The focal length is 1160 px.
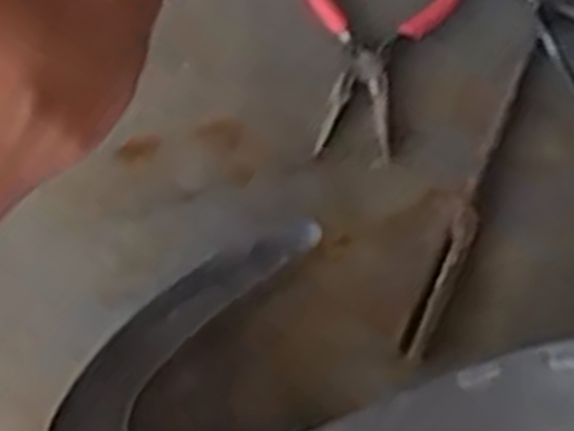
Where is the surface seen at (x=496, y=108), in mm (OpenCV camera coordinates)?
(109, -57, 622)

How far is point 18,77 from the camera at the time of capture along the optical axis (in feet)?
0.81

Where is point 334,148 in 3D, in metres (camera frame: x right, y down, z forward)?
(0.024, -0.035, 0.607)

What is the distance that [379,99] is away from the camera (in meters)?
0.62

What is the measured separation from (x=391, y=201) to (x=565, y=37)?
0.14 meters

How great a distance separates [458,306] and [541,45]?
0.513 feet

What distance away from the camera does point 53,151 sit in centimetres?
25.5

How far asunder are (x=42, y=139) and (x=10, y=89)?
0.01 metres

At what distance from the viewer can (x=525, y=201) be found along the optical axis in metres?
0.62

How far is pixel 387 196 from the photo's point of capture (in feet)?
2.00

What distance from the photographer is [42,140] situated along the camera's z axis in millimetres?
252

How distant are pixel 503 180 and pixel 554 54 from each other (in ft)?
0.26

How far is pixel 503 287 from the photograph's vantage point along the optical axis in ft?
1.96

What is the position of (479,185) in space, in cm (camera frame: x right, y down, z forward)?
(9.6, -1.6, 60.2)

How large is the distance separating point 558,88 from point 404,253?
0.13m

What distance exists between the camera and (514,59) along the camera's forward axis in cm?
63.0

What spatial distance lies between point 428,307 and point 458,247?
3.6cm

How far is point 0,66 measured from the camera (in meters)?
0.25
